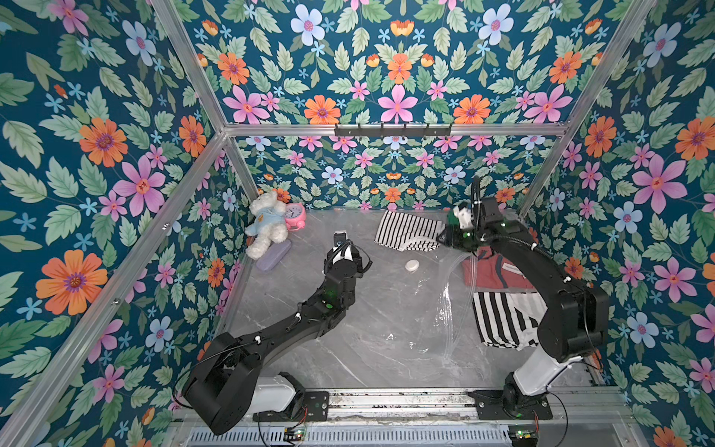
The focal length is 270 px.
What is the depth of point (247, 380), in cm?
41.5
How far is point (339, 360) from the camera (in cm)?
83.5
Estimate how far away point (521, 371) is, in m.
0.641
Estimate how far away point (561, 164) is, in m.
1.015
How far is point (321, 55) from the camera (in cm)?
78.3
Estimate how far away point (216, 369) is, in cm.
46.6
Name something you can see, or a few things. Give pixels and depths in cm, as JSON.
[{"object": "white teddy bear", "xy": [269, 224], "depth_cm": 107.8}, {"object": "pink alarm clock", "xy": [295, 212], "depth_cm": 118.6}, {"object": "lilac pouch", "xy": [276, 250], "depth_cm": 105.2}]
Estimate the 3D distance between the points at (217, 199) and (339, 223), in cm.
46.1
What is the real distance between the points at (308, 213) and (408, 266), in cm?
52.8
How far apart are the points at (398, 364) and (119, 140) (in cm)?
89.9
